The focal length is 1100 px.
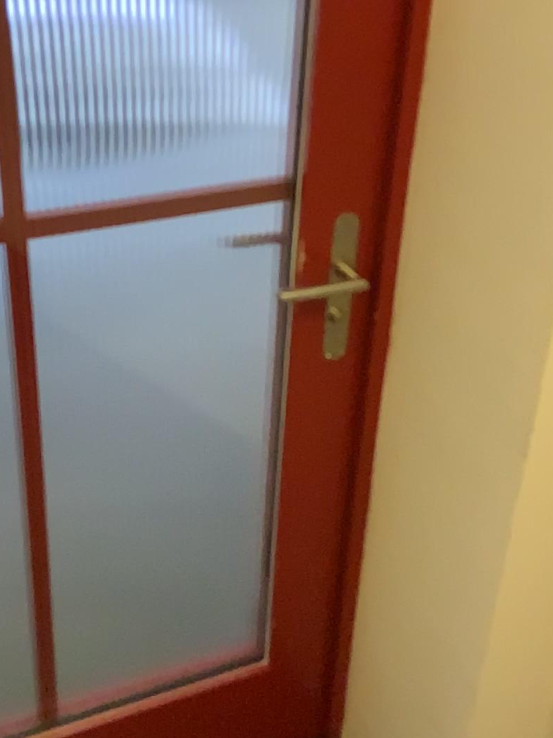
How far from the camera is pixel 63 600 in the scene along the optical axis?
91.6 inches

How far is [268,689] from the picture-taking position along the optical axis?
75.8 inches

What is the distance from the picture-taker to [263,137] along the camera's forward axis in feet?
7.50

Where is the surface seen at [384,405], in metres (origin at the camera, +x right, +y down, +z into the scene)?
(0.16, 0.05, 1.64)

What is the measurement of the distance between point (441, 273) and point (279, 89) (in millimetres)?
925

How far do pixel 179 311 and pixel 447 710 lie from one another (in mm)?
1363

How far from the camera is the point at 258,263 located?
2495mm

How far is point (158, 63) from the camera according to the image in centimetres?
248

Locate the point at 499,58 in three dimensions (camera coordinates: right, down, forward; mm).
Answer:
(250, -348, 1226)

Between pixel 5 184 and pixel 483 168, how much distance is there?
57cm

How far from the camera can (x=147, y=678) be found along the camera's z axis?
75.6 inches

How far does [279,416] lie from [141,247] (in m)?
1.18

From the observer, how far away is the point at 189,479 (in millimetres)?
2738

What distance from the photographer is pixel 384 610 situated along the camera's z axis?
1.77 metres

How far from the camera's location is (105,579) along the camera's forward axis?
2.39 metres

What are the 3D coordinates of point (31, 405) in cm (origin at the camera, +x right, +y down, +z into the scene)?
(-33, 5, 146)
